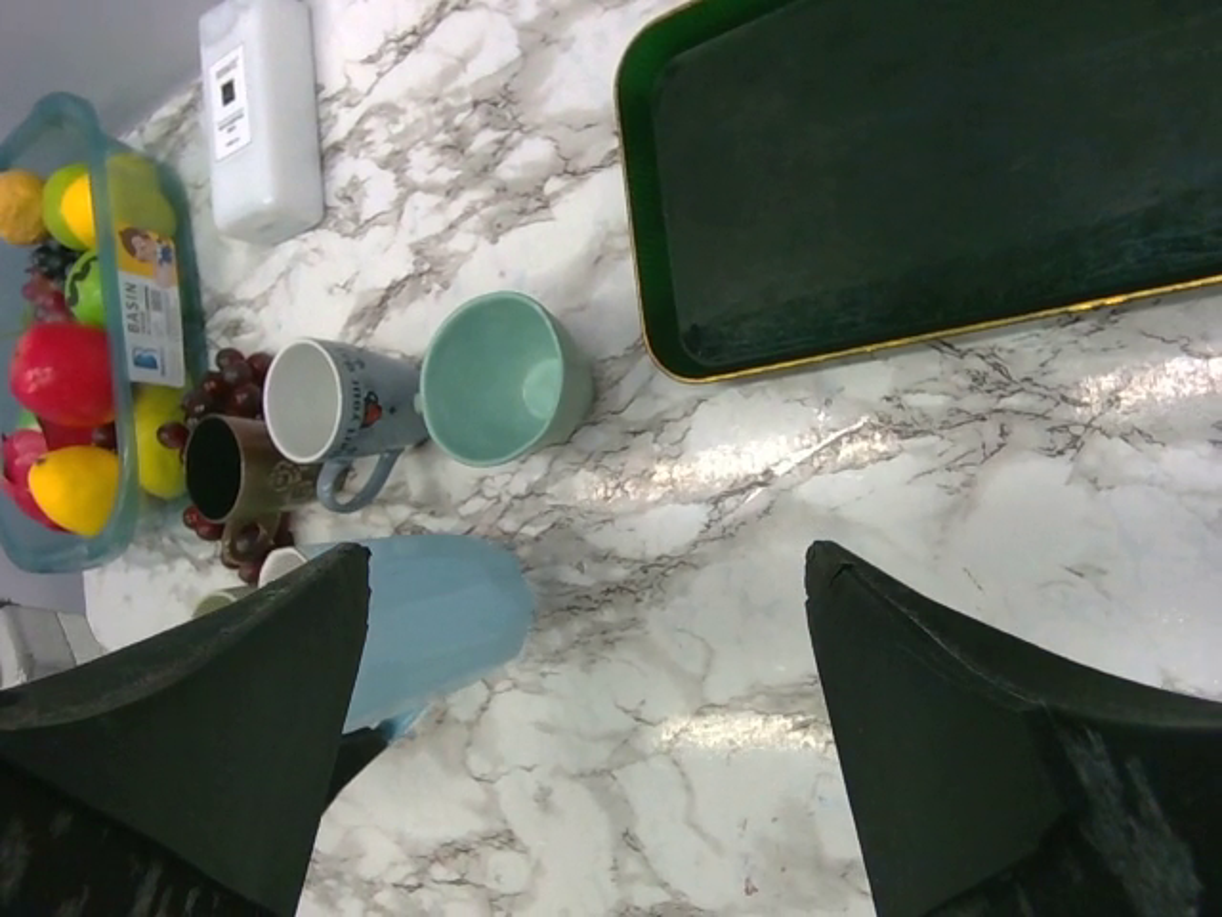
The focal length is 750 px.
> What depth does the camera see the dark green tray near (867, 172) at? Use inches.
~13 in
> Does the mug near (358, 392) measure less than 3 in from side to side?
no
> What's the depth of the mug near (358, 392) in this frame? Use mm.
~405 mm
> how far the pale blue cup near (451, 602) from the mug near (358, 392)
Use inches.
~5 in
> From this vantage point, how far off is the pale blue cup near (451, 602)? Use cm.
~34 cm
